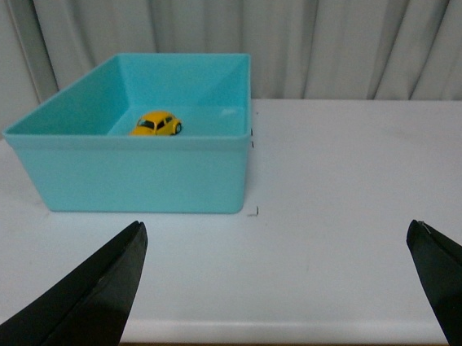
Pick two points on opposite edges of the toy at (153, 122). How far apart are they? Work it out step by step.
Physical size ≈ 7.0 cm
Edges: (137, 122), (181, 122)
Size in pixels = 181 − 137 = 44 px
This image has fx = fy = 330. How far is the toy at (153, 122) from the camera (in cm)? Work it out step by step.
Distance from the camera = focal length × physical size / size in pixels = 330 × 7.0 / 44 = 52.5 cm
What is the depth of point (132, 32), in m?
0.577
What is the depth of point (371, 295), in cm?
29.4
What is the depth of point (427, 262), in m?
0.091
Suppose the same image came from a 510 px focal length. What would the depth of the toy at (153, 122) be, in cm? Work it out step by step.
Distance from the camera = focal length × physical size / size in pixels = 510 × 7.0 / 44 = 81.1 cm
